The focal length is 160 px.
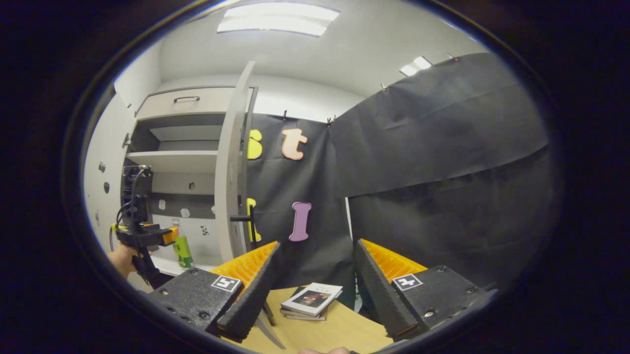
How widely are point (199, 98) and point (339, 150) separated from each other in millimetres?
947

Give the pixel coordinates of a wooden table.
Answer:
(325, 334)

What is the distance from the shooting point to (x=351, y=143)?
0.981 meters

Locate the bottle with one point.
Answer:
(183, 250)

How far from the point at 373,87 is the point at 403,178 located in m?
2.743

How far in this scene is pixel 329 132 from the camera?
4.095ft

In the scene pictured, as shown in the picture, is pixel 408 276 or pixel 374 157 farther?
pixel 374 157

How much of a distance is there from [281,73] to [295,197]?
228.7 centimetres

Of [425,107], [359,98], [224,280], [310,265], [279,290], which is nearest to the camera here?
[224,280]

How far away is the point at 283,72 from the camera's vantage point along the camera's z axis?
1.872 meters

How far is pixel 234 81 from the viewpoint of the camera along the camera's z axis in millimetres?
1493

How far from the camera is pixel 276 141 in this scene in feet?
3.415

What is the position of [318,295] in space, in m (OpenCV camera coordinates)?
(0.010, 0.613, 0.537)

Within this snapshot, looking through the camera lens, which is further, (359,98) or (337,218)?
(359,98)

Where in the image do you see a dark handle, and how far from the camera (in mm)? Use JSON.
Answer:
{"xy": [241, 218], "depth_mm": 193}

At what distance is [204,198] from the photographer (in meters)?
0.510

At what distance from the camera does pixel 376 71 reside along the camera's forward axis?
189.6 cm

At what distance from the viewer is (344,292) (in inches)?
34.26

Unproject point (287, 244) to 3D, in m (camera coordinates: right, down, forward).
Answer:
(-0.182, 0.460, 0.894)

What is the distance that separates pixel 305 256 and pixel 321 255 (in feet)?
0.357
